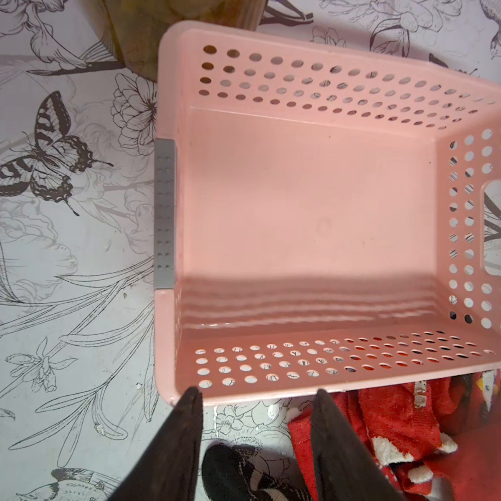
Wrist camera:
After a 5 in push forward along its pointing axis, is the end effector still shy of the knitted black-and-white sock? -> No.
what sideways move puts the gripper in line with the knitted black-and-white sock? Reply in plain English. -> For the knitted black-and-white sock: 0.8 in to the left.
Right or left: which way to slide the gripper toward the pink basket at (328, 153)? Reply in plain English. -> Right!
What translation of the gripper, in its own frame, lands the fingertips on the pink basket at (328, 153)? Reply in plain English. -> In the gripper frame, the offset from the fingertips to the pink basket at (328, 153) is 2.7 in to the right, 1.6 in up and 8.6 in forward.
